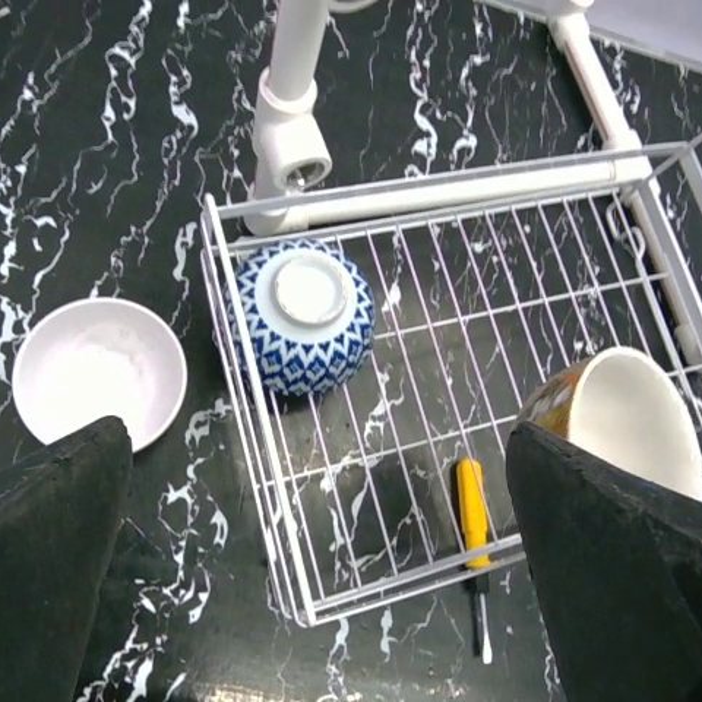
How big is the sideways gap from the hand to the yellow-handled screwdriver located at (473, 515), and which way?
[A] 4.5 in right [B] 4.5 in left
[A] 4.5 in right
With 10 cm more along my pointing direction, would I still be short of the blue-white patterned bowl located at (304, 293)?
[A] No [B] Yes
[B] Yes
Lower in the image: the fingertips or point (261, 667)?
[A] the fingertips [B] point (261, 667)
[B] point (261, 667)
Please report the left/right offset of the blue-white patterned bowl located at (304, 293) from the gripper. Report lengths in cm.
1.2 cm left
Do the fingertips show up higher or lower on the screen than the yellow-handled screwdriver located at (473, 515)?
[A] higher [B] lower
[A] higher
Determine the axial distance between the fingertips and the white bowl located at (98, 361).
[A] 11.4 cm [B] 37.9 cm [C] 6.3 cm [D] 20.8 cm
[D] 20.8 cm
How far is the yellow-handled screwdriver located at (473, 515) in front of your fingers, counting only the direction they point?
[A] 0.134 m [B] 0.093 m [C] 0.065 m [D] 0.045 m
[A] 0.134 m
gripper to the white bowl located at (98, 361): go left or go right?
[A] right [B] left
[B] left
